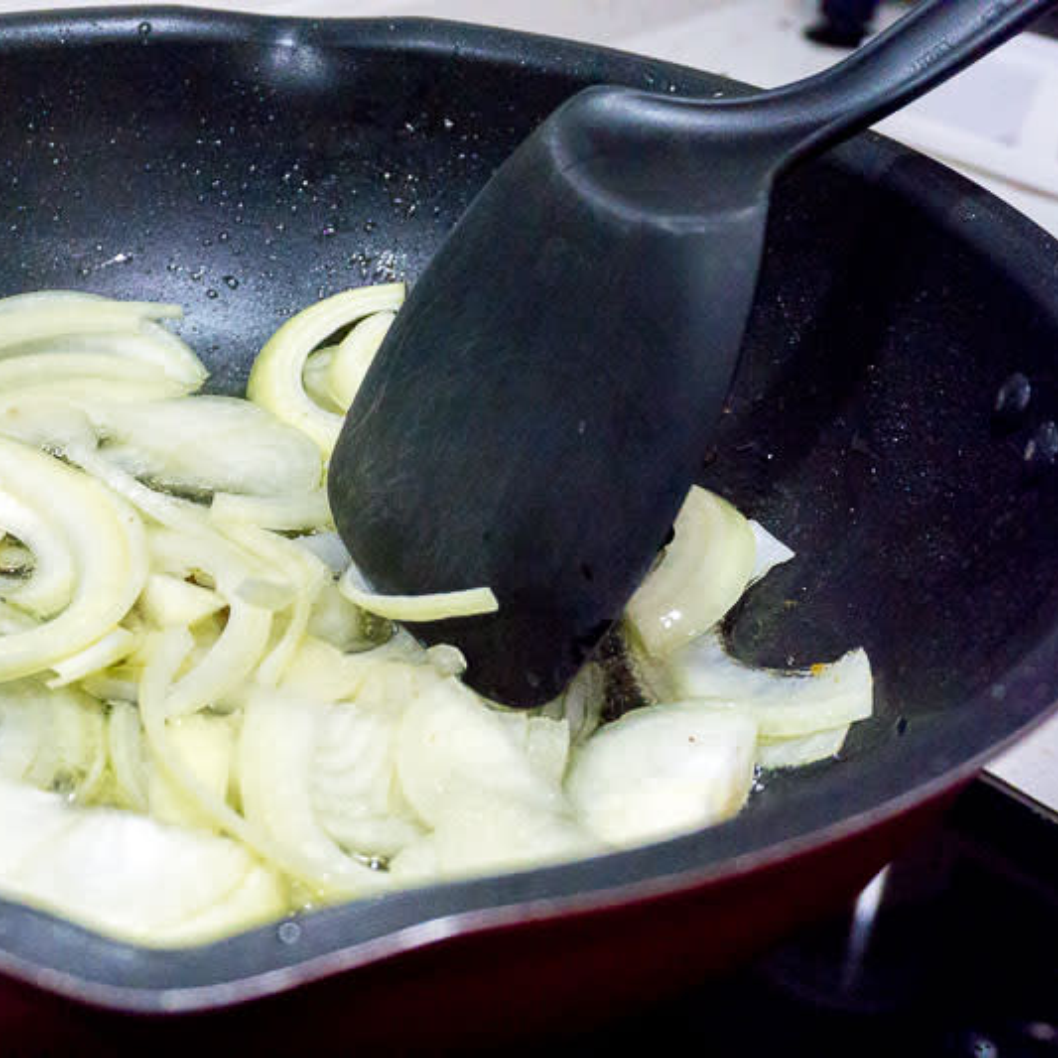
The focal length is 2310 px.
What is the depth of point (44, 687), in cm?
38.9
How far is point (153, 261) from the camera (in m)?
0.473
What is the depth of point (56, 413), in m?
0.442
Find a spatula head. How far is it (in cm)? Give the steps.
Pixel: (556, 388)
Opposite edges: (449, 638), (669, 102)
Size in the image = sqrt((669 - 449)^2 + (638 - 102)^2) = 579 px
True size ≈ 9.4 cm
Depth = focal length * true size / size in the image = 2310 * 9.4 / 579 = 37.5 cm
